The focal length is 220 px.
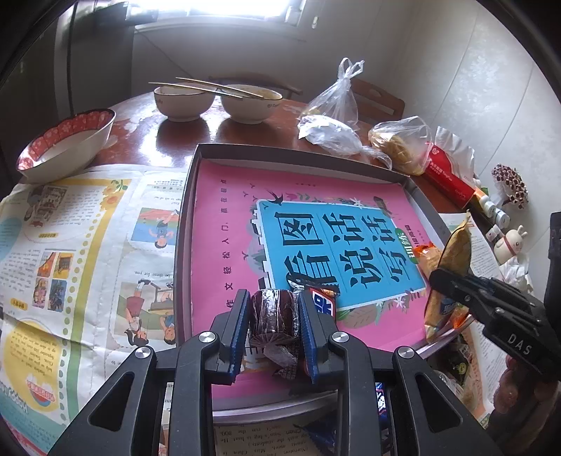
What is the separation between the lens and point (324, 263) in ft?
0.582

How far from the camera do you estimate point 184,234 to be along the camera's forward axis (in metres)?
0.137

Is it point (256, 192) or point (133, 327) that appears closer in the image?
point (133, 327)

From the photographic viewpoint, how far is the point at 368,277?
17.8 cm

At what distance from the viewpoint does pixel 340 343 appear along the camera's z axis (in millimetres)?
75

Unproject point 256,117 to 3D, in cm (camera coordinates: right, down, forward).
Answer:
(-3.6, -21.5, 33.6)

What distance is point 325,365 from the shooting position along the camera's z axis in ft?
0.225

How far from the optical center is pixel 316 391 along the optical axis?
0.363 ft

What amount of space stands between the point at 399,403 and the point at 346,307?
109mm

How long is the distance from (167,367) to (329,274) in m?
0.139

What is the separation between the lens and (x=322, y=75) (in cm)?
96.7

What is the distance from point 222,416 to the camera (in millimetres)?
73

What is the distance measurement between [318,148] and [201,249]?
0.283 meters

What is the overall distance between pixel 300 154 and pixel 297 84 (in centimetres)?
109.9

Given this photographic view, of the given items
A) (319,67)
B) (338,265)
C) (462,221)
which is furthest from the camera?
(319,67)

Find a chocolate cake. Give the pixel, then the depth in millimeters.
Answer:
[274, 312], 110 millimeters

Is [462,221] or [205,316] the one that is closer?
[205,316]

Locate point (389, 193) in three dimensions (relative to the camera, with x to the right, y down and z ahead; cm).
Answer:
(16.2, -6.7, 27.5)
